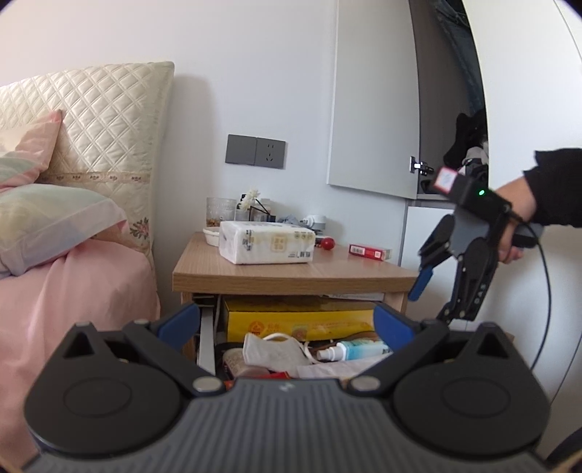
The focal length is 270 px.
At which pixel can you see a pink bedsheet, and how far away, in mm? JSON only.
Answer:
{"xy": [65, 290], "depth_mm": 238}

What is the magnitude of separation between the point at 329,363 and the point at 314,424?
1.095ft

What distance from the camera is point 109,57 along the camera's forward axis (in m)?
0.55

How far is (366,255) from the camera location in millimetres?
562

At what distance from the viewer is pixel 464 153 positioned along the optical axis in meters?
0.82

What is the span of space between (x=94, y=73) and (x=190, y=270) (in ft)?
2.13

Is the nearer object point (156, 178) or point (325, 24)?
point (156, 178)

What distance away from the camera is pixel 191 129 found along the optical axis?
0.69 m

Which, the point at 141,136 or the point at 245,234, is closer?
the point at 245,234

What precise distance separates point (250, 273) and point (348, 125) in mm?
648

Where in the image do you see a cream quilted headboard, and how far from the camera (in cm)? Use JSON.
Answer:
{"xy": [101, 124], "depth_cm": 49.6}

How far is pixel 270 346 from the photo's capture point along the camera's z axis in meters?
0.32

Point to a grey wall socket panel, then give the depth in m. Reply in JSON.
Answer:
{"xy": [254, 151], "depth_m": 0.746}

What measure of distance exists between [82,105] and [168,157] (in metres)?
0.30

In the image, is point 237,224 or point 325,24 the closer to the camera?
point 237,224

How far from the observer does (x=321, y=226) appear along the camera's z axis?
2.574ft

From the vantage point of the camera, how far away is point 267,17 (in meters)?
0.67

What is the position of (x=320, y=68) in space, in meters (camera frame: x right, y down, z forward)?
(0.104, -0.573, 0.752)

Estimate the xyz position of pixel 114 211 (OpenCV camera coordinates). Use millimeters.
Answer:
(-319, -57, 417)

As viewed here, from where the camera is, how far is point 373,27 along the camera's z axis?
0.74 m

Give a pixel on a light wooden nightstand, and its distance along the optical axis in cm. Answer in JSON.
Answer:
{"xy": [291, 276], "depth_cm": 35.8}
